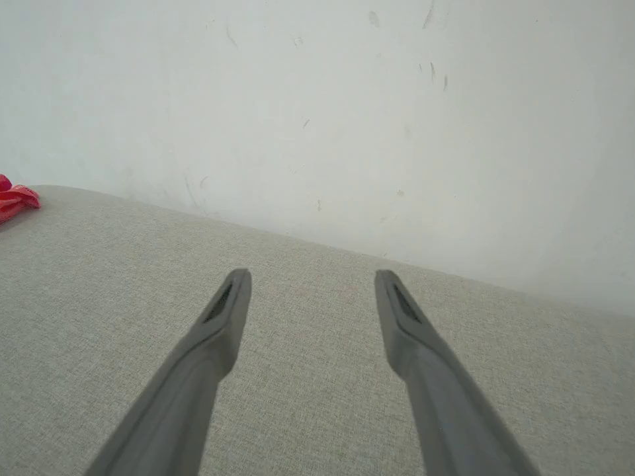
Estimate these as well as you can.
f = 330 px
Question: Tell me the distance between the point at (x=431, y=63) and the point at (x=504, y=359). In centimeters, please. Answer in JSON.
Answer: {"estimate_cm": 33.3}

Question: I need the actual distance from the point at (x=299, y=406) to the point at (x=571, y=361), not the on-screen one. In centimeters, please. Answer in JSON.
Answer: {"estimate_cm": 23.8}

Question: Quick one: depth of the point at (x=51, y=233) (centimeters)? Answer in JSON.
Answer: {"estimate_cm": 38.5}

